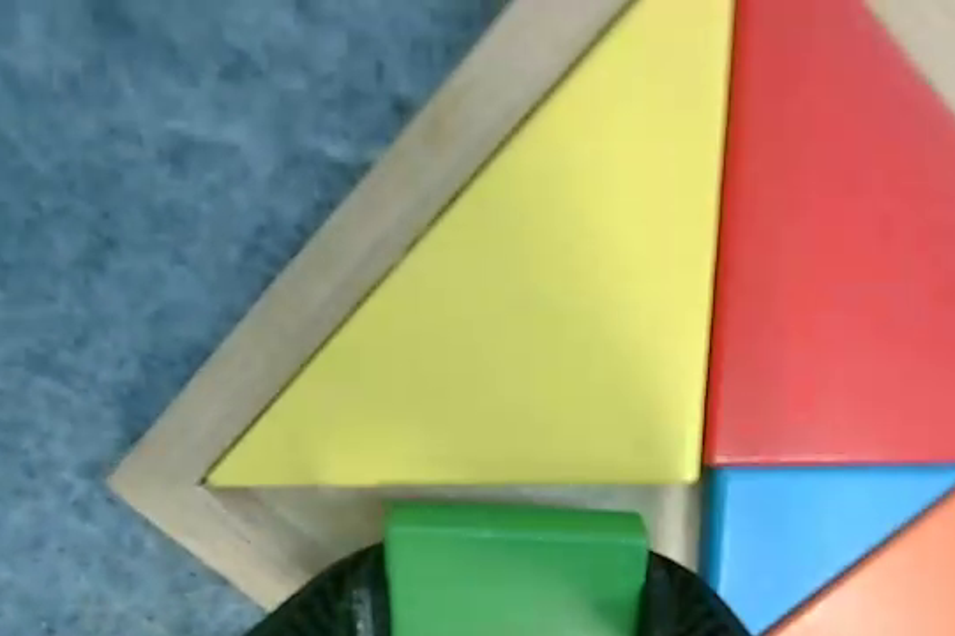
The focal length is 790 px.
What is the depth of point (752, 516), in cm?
11.2
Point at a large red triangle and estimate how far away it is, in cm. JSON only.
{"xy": [865, 248], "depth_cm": 9.8}
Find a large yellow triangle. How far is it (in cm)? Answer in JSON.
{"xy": [530, 318], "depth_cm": 10.3}
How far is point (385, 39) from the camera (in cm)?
10.1
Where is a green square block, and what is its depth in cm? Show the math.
Pixel: (512, 585)
Opposite edges: (393, 618), (635, 631)
Apparent size = √((635 - 393)² + (631 - 618)²) = 242 px
Actual size ≈ 3.4 cm
Depth = focal length × actual size / apparent size = 790 × 3.4 / 242 = 11.1 cm
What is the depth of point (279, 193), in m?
0.108
